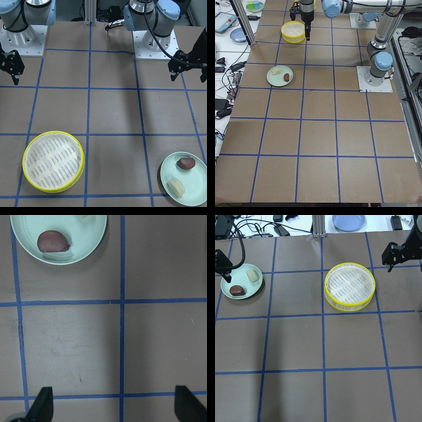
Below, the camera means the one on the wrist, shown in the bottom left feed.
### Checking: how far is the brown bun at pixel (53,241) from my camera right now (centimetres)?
roughly 40.2 cm

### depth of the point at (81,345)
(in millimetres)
roughly 485 mm

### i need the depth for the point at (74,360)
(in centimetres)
roughly 49.0 cm

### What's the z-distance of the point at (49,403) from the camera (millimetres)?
roughly 135 mm

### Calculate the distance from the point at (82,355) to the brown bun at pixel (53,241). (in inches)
roughly 10.5 in

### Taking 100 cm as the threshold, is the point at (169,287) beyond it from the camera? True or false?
false

